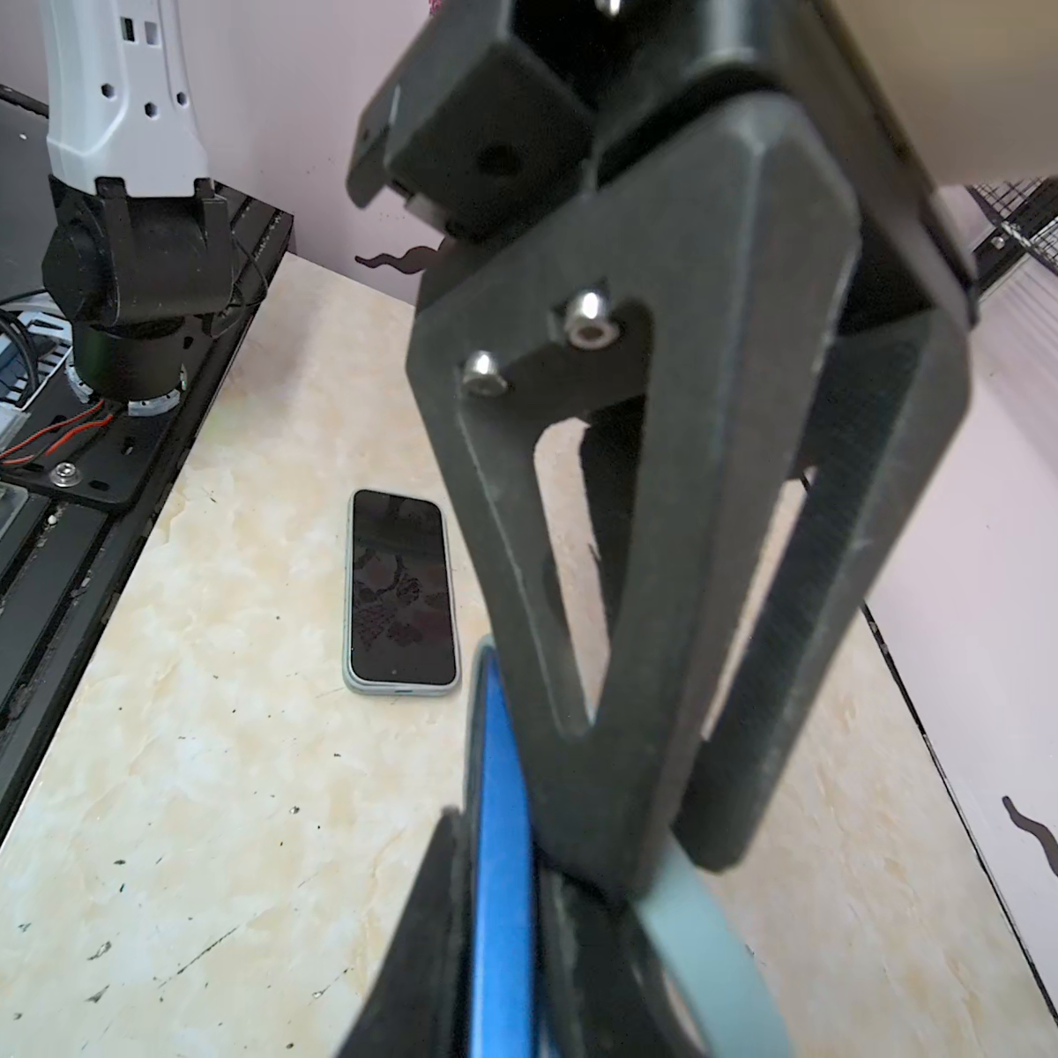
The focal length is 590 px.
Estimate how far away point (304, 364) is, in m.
0.52
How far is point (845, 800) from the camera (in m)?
0.49
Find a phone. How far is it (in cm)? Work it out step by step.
Pixel: (400, 614)
Opposite edges: (346, 592), (450, 592)
Size in the image = 450 - 346 = 104 px
Actual size ≈ 7.2 cm
Distance = focal length × actual size / size in the image = 590 × 7.2 / 104 = 40.8 cm
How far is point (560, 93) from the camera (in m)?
0.07
